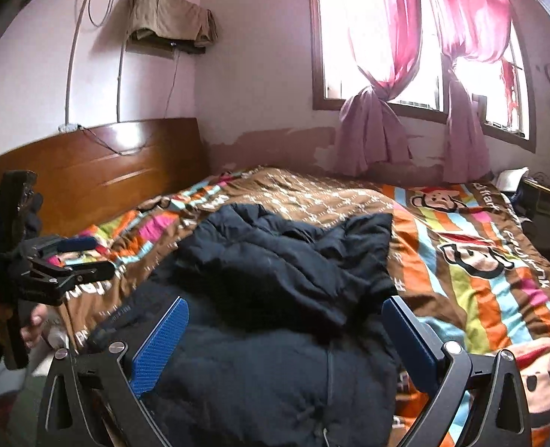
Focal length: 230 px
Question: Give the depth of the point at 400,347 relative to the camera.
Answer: 8.2 cm.

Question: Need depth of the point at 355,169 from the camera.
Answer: 133.2 cm.

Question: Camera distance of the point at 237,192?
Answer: 115.3 cm.

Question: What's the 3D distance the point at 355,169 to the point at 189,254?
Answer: 116.4 cm.

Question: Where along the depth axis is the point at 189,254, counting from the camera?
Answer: 47.6 cm.

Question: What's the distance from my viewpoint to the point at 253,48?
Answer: 133.4 cm.

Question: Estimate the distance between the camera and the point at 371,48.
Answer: 103.1 cm.

